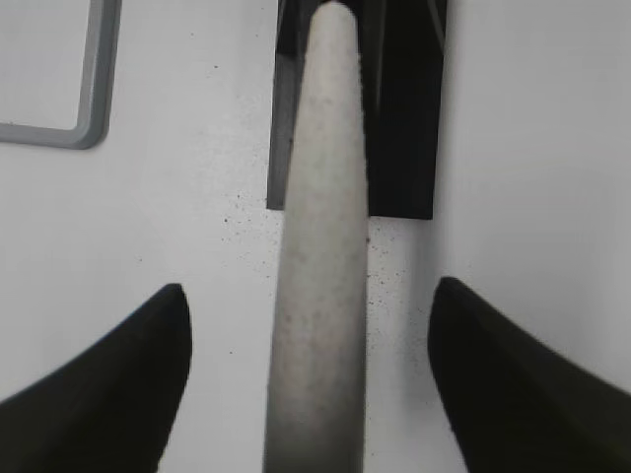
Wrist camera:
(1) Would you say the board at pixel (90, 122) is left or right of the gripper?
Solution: Left
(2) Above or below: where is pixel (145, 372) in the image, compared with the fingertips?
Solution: Below
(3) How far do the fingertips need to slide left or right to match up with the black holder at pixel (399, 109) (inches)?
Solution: 1.7 in right
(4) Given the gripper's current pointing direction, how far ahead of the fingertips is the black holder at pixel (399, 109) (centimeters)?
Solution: 12.3 cm
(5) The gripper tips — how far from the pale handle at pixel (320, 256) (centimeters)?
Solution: 4.2 cm
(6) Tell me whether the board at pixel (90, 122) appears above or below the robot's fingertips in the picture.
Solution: Above
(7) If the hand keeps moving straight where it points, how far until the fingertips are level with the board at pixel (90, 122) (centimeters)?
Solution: 13.9 cm
